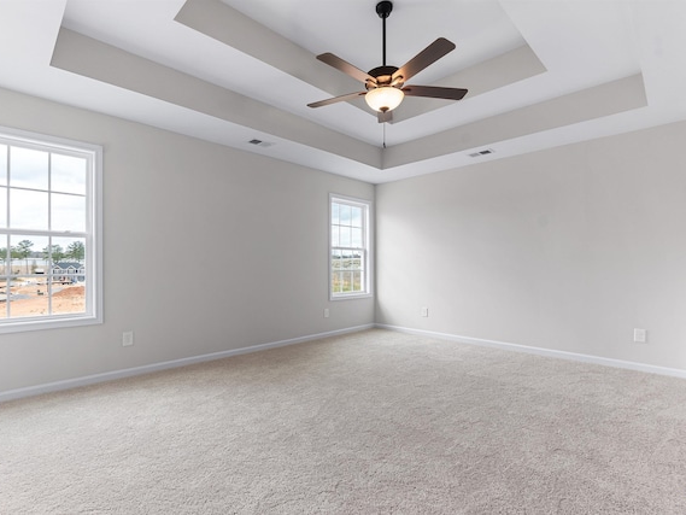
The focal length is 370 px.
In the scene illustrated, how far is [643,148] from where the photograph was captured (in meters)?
4.01

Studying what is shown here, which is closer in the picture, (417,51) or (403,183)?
(417,51)

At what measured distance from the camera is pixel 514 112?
4.22 m

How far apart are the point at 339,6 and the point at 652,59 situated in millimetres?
2269

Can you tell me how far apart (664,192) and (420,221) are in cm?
284

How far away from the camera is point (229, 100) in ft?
12.1

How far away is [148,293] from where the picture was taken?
3.80 m

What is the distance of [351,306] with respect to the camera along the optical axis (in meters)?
6.06

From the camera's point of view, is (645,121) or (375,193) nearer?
(645,121)

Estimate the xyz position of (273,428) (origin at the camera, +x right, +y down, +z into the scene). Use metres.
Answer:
(-0.48, 1.17, 2.54)

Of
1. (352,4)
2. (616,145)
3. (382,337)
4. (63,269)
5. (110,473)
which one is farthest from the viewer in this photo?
(382,337)

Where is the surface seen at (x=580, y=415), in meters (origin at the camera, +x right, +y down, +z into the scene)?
(1.76, 1.17, 2.85)

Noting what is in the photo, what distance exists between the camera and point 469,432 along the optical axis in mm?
2542

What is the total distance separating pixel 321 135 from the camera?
15.2 ft

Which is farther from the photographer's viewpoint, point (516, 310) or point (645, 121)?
point (516, 310)

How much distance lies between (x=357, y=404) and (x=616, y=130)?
388cm

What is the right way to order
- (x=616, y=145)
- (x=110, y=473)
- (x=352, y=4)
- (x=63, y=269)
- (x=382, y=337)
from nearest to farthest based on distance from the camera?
(x=110, y=473) → (x=352, y=4) → (x=63, y=269) → (x=616, y=145) → (x=382, y=337)

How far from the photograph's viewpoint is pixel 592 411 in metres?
2.92

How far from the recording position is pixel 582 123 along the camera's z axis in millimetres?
3837

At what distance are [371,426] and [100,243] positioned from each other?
294 centimetres

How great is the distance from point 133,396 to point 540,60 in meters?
4.46

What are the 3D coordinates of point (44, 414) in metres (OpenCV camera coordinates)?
(-2.23, 1.17, 2.70)

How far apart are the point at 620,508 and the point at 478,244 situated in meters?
3.77
